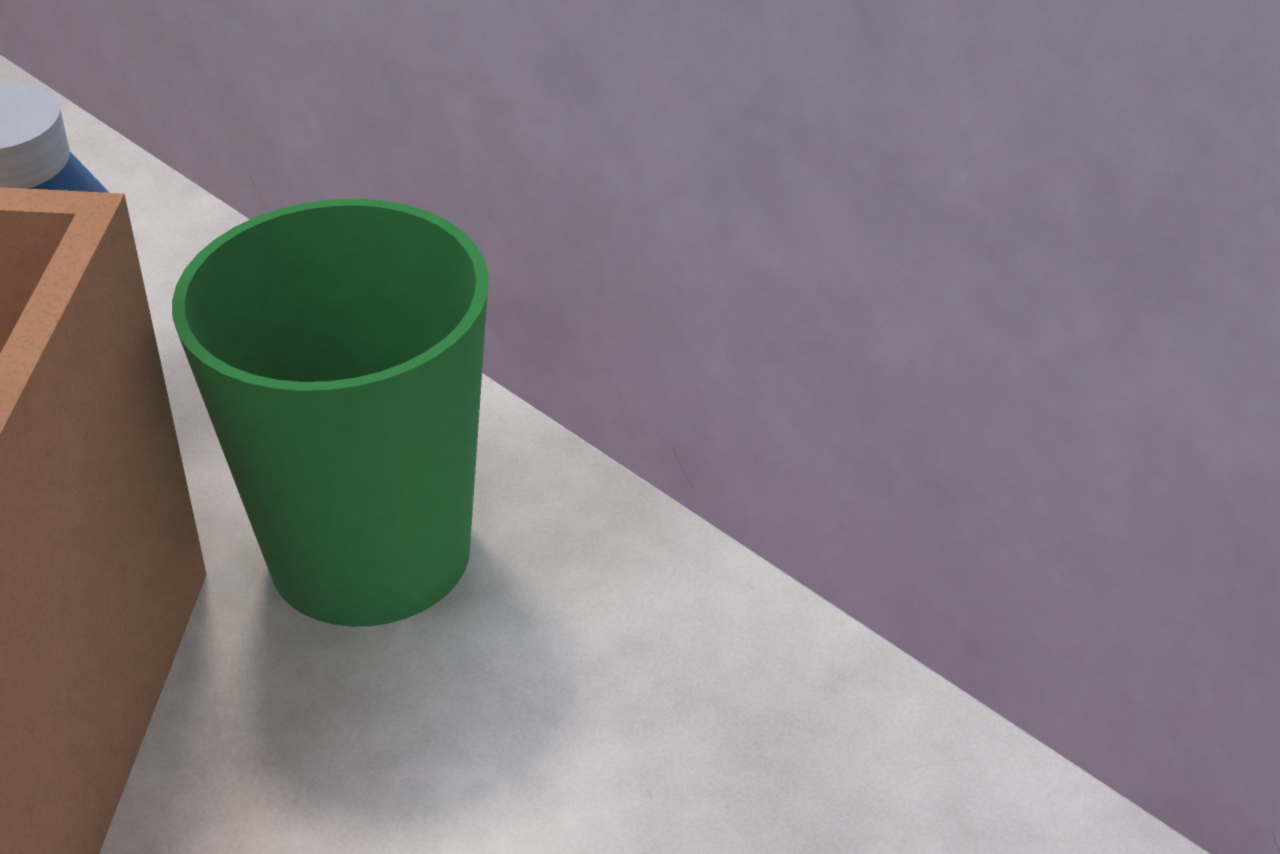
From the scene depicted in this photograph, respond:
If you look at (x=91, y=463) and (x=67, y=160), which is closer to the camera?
(x=91, y=463)

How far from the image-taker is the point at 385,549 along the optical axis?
55.0 centimetres

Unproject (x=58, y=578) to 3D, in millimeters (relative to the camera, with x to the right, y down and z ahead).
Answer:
(-124, 32, 482)

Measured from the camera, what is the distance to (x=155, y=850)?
0.52m

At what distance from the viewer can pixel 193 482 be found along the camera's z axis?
61.4 cm

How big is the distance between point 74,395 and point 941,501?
0.48 metres

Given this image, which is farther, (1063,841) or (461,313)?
(461,313)

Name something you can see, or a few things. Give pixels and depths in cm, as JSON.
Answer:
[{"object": "cup", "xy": [352, 448], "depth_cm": 52.0}]

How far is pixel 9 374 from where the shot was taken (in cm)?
46.0

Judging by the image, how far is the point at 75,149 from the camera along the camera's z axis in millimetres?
740

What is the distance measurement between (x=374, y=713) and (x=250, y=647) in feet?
0.13

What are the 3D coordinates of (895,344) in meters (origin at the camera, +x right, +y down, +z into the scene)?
(0.098, -0.032, 0.868)

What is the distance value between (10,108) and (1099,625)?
47.1 centimetres

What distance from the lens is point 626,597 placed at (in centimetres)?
57.5

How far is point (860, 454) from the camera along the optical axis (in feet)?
3.01

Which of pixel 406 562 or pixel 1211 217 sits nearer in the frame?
pixel 406 562

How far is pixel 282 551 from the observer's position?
55.6cm

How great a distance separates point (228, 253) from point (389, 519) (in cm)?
7.7
